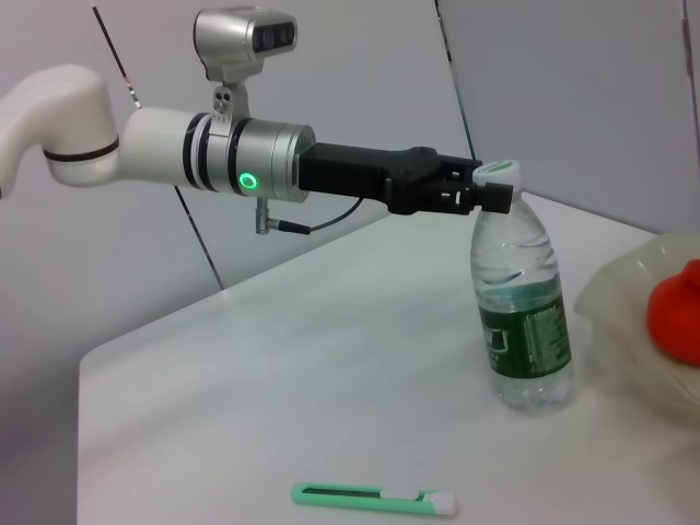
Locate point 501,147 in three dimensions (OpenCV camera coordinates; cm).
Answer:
(19.4, -15.7, 89.3)

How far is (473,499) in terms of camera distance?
1.410ft

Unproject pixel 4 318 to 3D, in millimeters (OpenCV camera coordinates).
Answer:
(-423, 66, 802)

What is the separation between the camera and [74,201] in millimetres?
794

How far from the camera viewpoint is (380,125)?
0.90m

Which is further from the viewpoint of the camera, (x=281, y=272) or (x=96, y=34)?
(x=281, y=272)

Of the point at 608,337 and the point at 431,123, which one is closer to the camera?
the point at 608,337

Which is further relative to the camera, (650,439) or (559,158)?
(559,158)

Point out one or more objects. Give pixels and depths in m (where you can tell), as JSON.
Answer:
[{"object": "water bottle", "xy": [522, 317]}, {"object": "orange", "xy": [676, 312], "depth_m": 0.478}, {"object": "green art knife", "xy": [372, 499], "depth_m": 0.453}]

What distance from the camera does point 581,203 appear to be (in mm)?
777

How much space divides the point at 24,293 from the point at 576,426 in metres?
0.65

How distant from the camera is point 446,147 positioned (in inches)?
37.23

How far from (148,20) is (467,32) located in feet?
1.27

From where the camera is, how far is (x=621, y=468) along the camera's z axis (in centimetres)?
41.7

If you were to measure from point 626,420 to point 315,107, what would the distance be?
1.847 ft

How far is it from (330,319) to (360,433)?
0.657 ft

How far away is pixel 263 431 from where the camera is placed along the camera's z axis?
1.852 ft

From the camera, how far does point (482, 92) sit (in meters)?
0.87
